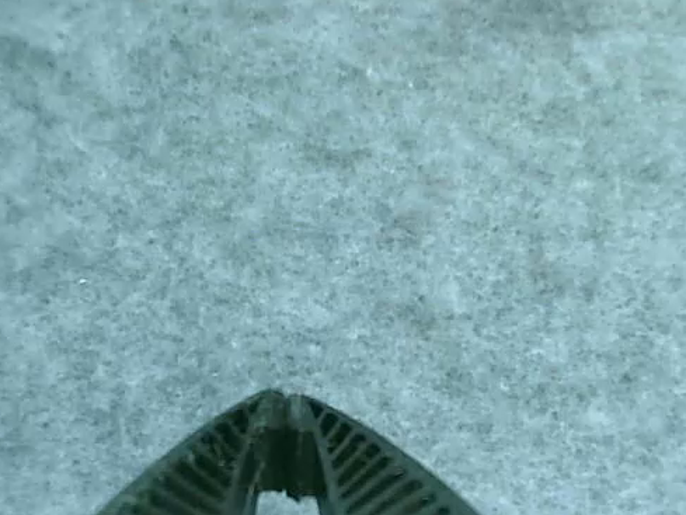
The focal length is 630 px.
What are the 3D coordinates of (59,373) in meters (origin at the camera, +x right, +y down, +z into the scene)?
(-0.063, 0.026, 0.142)

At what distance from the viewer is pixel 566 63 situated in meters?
0.166

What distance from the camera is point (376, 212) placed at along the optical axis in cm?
15.2

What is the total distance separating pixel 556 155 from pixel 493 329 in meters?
0.048

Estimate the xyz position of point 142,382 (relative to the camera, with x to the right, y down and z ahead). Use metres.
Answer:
(-0.045, 0.028, 0.142)

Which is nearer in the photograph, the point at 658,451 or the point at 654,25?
the point at 658,451

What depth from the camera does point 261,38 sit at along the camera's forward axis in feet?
0.527

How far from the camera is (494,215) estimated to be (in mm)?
154

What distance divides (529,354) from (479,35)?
3.25 inches

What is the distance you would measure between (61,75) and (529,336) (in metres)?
0.128

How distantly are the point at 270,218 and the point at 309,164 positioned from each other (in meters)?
0.016

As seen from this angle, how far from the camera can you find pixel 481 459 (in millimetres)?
140

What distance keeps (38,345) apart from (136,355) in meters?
0.022

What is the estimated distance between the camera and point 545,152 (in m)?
0.160

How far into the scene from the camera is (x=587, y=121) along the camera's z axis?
16.3 centimetres

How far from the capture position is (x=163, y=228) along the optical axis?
14.8 centimetres

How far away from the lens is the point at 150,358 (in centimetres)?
14.4

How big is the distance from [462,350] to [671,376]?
0.163ft

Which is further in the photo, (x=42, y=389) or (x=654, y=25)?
(x=654, y=25)

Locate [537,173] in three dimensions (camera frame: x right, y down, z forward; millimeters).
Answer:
(48, -21, 158)
